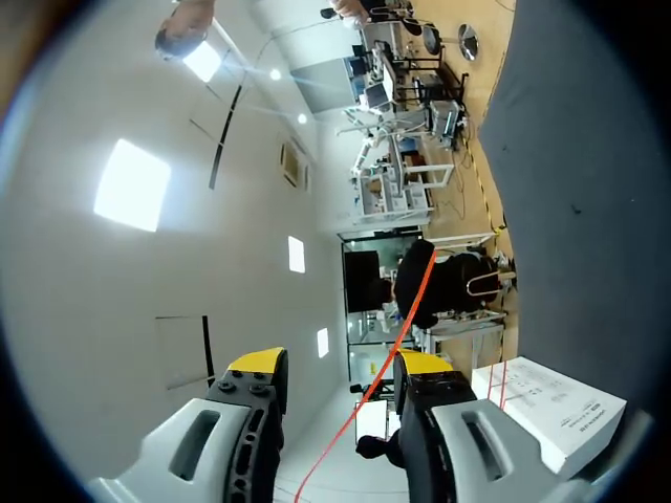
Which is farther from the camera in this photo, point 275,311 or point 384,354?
point 384,354

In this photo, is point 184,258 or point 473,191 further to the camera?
point 473,191

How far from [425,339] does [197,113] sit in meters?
3.10

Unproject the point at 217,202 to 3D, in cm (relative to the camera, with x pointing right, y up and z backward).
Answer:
(-130.0, 56.3, -202.1)

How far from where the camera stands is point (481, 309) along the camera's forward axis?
194.7cm

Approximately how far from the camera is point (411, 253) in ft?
4.86

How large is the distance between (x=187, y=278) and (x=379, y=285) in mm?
1612

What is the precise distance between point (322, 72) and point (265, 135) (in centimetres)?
265.5

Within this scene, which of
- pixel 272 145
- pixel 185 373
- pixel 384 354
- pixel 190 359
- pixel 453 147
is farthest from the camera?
pixel 384 354

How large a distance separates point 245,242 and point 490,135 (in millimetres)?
2615

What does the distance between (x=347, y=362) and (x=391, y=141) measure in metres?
5.48

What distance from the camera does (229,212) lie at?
2218 millimetres

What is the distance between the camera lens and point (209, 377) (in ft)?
5.14

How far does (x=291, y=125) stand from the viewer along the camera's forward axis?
12.892 ft

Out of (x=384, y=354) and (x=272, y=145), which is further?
(x=384, y=354)

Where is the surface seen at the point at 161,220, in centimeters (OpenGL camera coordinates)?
(-143.4, 28.6, -132.4)

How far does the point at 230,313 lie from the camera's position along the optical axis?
6.824 feet

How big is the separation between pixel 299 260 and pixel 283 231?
2.348 feet

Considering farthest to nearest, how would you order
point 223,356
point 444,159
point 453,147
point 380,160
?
1. point 380,160
2. point 444,159
3. point 453,147
4. point 223,356

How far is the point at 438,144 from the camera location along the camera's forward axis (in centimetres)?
285.8

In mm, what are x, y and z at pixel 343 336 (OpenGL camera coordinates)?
(62, -2241, -5872)

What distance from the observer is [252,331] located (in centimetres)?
240.5

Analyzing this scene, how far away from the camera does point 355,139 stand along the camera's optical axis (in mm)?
4947
